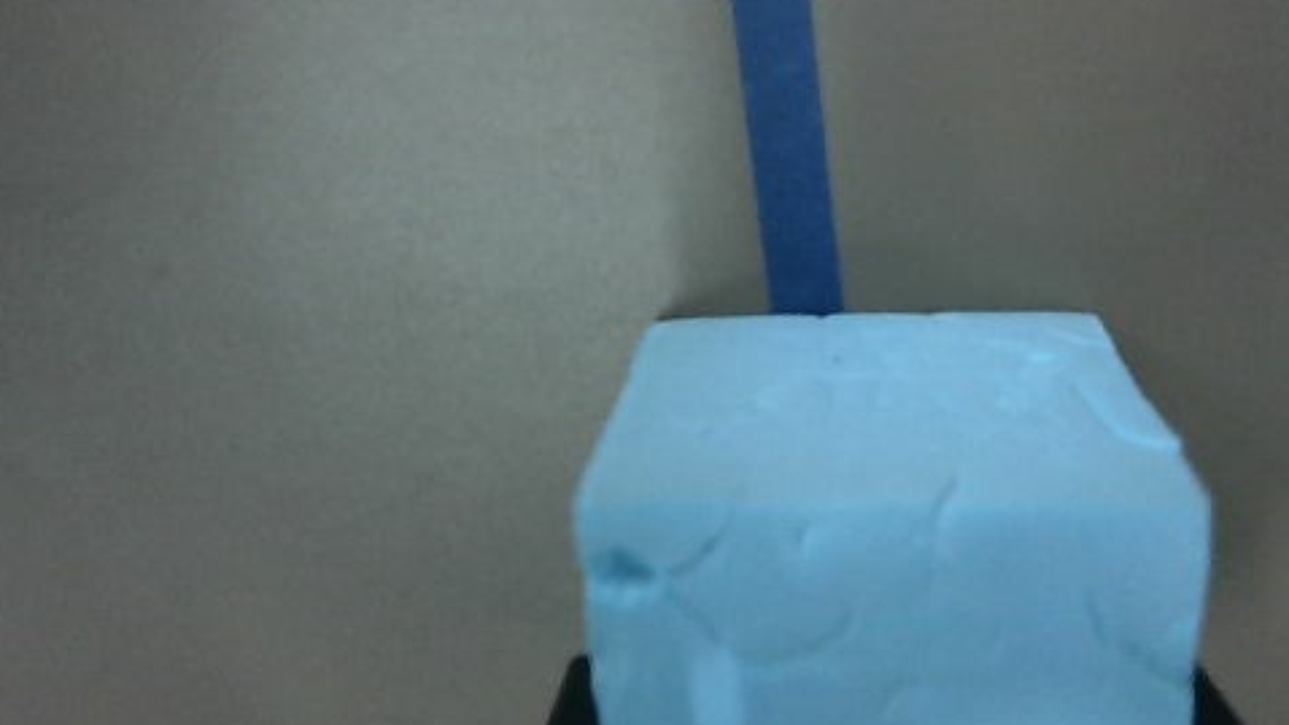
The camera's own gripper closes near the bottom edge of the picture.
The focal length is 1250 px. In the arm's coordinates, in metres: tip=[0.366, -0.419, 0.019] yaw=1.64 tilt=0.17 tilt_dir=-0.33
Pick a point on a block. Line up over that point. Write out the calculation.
Block: at (896, 551)
Going straight down, the gripper lands at: (876, 607)
Error right in the picture: about 0.002 m
Error up in the picture: about 0.041 m
Picture right, in the arm's axes = (cos(yaw), sin(yaw)) = (cos(1.64), sin(1.64)) = (-0.069, 0.998)
Picture up, in the arm's axes = (-sin(yaw), cos(yaw)) = (-0.998, -0.069)
Move = error right * picture right + error up * picture up = 0.002 * (-0.069, 0.998) + 0.041 * (-0.998, -0.069) = (-0.041, -0.001) m
New position = tip + move = (0.366, -0.419) + (-0.041, -0.001) = (0.325, -0.420) m
Length of the move = sqrt((-0.041)^2 + (-0.001)^2) = 0.041 m
Already lined up (within 0.02 m)? 0.041 >= 0.02, so no
